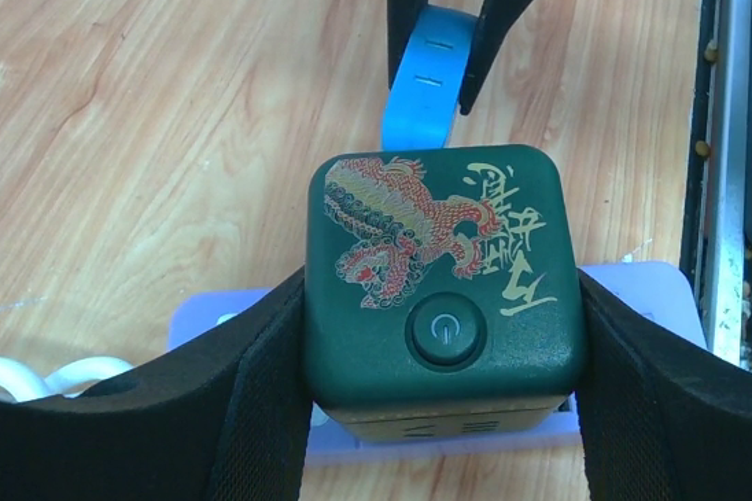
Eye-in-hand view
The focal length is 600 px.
A gripper sweeps horizontally across the image from the left edge to the right edge. Which does it pass first, the purple power strip or the dark green cube plug?
a) the purple power strip
b) the dark green cube plug
b
Turning the picture a quarter turn counterclockwise, is the dark green cube plug then below or above the purple power strip?
a) above
b) below
b
To bring the camera into contact with one of the dark green cube plug or the purple power strip, which needs more travel?
a) the dark green cube plug
b) the purple power strip
b
If the camera may only move in a straight line, which of the purple power strip or the dark green cube plug is the longer trip to bump?
a) the purple power strip
b) the dark green cube plug
a
